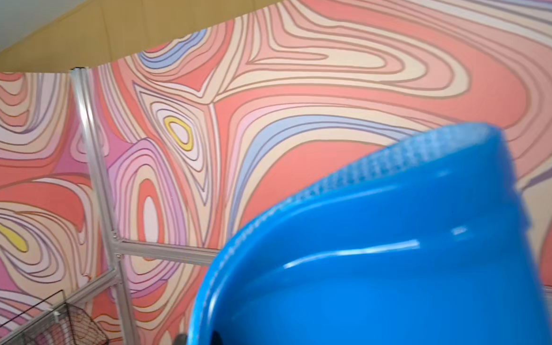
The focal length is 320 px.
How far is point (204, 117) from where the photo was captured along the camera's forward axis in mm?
738

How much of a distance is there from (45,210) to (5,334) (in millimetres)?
273

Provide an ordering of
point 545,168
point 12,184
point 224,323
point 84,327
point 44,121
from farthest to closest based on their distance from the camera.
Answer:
point 84,327, point 44,121, point 12,184, point 545,168, point 224,323

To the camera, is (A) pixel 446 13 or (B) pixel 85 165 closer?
(A) pixel 446 13

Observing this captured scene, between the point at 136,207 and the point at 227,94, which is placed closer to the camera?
the point at 227,94

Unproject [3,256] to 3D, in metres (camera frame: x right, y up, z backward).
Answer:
(-0.615, -0.179, -0.596)

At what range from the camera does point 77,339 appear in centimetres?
76.5

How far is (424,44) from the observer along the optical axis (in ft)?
1.895

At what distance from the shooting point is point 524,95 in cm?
54.3

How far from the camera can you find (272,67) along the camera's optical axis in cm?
67.0

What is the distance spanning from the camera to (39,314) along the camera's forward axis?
0.664m

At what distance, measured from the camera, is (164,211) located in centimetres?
82.2

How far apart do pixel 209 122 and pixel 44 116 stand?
0.436 m

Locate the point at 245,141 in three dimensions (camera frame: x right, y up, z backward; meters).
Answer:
(-0.075, 0.065, -0.719)

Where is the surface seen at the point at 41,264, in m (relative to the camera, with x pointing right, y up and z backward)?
(-0.581, -0.216, -0.679)

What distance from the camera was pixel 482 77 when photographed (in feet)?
1.827

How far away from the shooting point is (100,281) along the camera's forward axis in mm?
824

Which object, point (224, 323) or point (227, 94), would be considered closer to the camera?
point (224, 323)

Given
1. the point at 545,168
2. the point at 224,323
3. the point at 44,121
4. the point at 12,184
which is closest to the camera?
the point at 224,323

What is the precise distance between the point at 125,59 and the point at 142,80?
7.8cm

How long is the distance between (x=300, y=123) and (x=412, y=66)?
0.666 feet

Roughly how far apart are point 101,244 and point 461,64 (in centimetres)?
91.6

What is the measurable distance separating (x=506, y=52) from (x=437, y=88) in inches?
3.42
